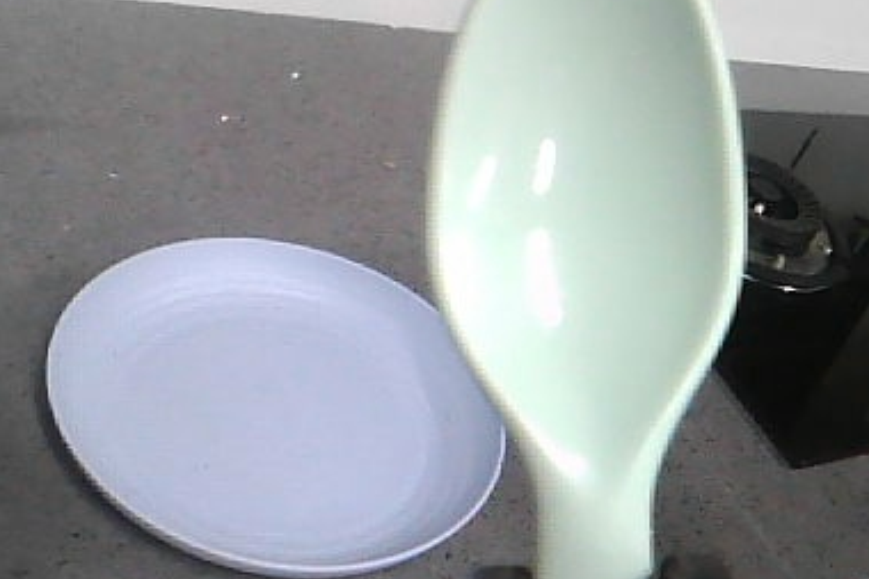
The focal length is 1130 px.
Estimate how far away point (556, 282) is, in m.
0.142
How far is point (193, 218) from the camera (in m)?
0.668
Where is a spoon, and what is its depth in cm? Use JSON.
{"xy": [584, 156], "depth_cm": 15.0}
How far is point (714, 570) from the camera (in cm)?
11.5
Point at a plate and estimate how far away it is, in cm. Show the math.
Position in the image: (259, 397)
Edge pixels: (52, 345), (498, 472)
Apparent size = sqrt((498 - 52)^2 + (472 - 345)^2) = 464 px
True size: about 21.7 cm
Depth = focal length * true size / apparent size = 1130 * 21.7 / 464 = 52.8 cm
